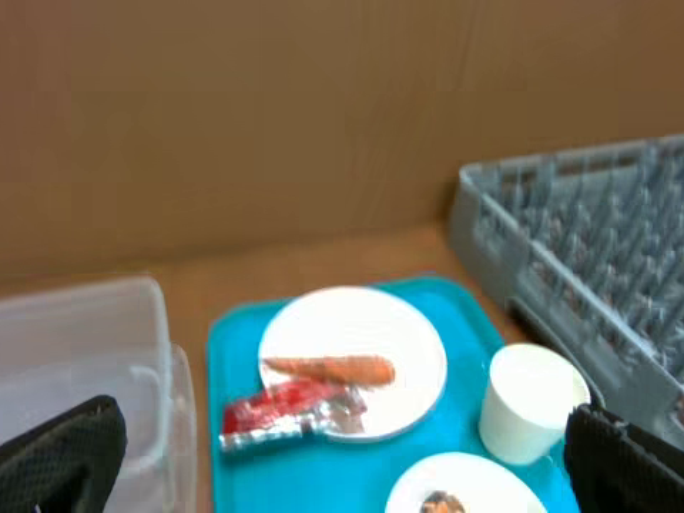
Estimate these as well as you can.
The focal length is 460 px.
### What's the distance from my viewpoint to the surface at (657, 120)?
27.1 inches

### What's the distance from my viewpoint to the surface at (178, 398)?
17.3 inches

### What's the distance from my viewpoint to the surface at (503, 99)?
23.2 inches

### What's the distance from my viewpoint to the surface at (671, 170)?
28.1 inches

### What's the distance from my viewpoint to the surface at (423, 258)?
24.6 inches

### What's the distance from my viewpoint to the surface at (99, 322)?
16.8 inches

